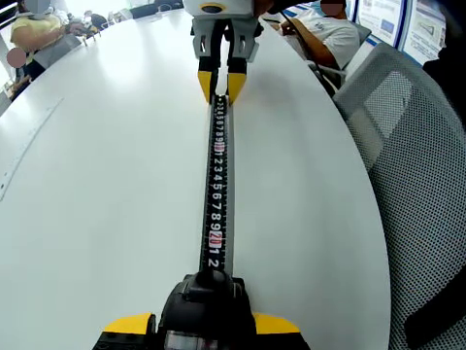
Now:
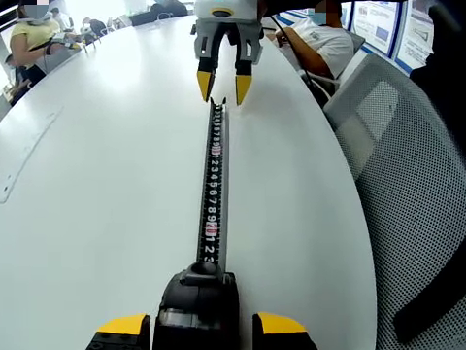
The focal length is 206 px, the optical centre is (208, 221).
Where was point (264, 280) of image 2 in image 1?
[273, 284]
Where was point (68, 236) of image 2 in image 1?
[67, 237]
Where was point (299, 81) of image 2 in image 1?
[307, 71]
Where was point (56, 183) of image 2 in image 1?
[55, 181]
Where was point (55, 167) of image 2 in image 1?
[54, 165]
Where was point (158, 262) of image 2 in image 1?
[160, 266]
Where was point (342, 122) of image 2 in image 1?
[351, 115]
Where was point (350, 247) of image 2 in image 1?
[363, 248]
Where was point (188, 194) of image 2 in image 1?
[192, 192]
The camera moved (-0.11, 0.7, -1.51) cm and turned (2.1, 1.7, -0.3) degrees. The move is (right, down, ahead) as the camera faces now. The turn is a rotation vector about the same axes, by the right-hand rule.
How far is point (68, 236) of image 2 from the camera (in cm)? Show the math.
Same point in image 1: (67, 237)
Lens distortion: too large to triangulate
Depth by eye ≈ 21.4 cm
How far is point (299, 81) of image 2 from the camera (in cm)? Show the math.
Same point in image 1: (307, 71)
Lens distortion: too large to triangulate
Depth by eye ≈ 34.6 cm
